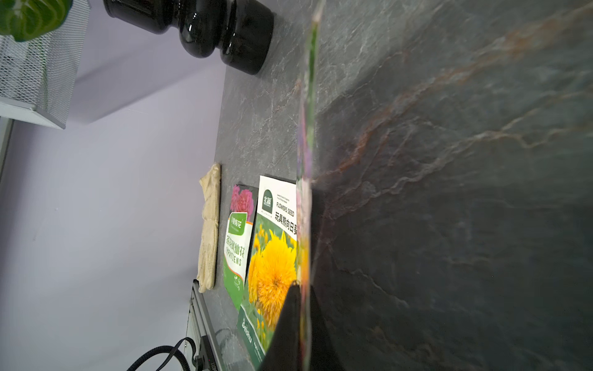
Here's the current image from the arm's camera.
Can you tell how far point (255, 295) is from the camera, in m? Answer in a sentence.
Looking through the camera, point (255, 295) is about 0.228 metres away.
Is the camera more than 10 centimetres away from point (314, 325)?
No.
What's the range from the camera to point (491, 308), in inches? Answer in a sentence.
The estimated depth of point (491, 308) from the camera is 2.9 inches.
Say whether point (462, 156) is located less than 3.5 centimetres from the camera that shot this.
No.
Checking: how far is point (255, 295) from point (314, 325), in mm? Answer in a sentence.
The actual distance between point (255, 295) and point (314, 325) is close to 179 millimetres.
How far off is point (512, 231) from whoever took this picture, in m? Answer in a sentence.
The distance from the camera to point (512, 231) is 0.070 metres.
